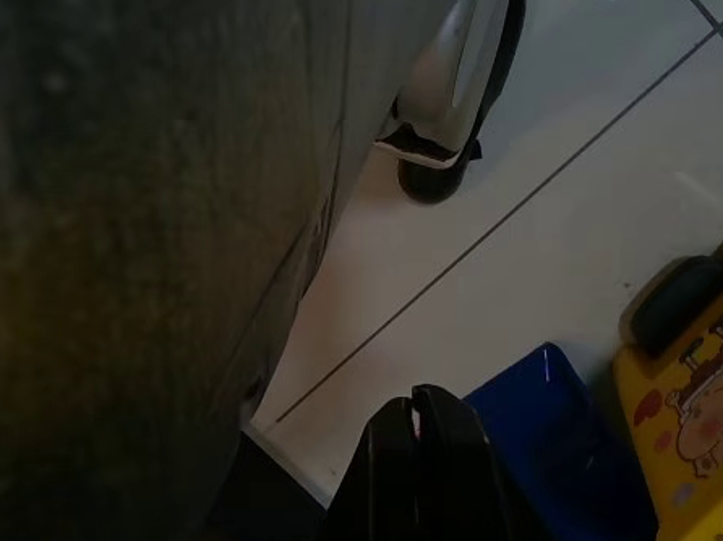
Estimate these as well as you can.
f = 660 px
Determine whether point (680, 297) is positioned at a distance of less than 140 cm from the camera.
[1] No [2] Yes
[2]
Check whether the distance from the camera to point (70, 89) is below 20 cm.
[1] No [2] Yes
[2]
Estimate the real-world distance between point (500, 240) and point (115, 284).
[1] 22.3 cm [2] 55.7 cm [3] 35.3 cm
[2]
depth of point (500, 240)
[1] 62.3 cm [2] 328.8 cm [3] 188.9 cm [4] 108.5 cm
[1]
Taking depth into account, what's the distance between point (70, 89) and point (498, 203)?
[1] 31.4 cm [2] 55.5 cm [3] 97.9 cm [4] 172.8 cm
[2]
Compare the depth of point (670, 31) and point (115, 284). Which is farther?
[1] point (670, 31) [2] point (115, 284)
[1]
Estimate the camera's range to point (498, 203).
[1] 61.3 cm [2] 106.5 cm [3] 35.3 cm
[1]
